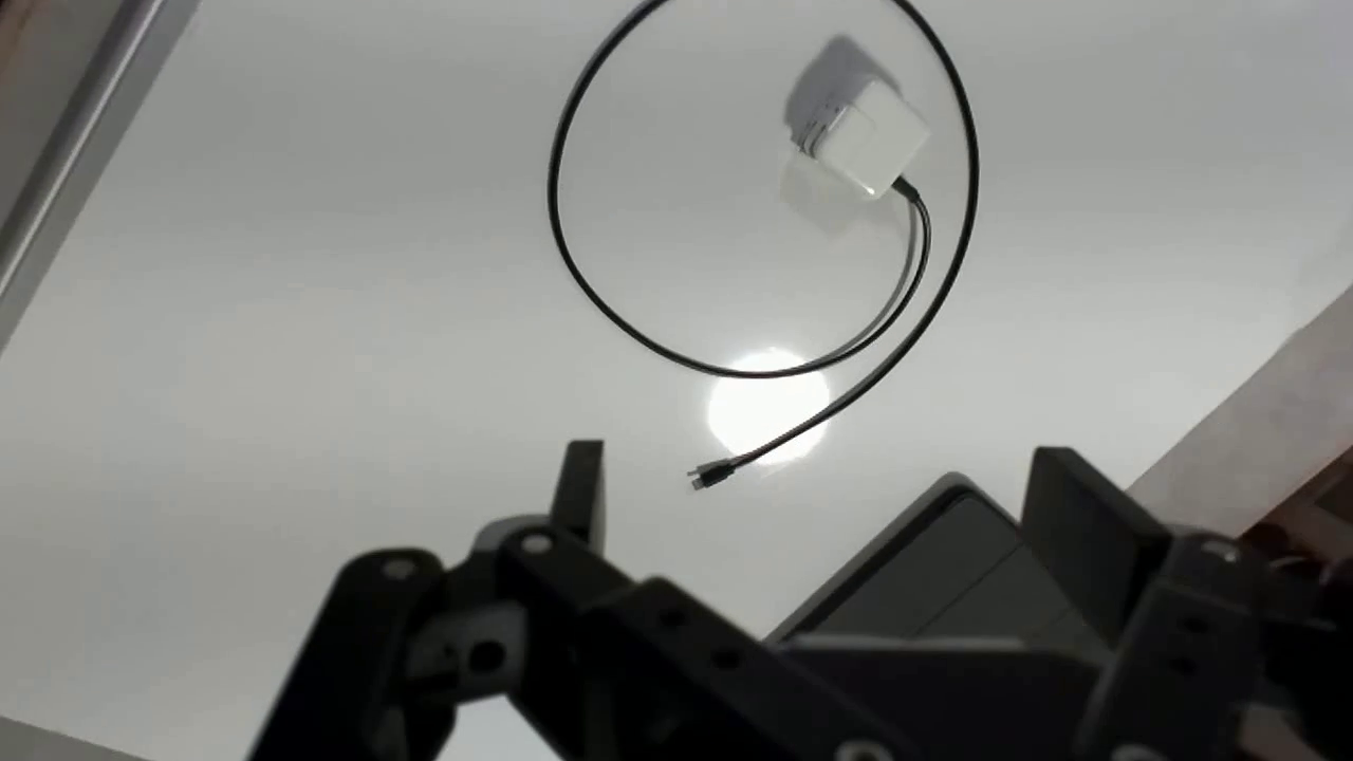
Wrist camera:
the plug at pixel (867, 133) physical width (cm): 4.9
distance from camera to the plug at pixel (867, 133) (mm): 365
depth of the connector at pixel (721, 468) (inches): 18.2
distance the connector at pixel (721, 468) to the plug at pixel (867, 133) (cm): 20.5
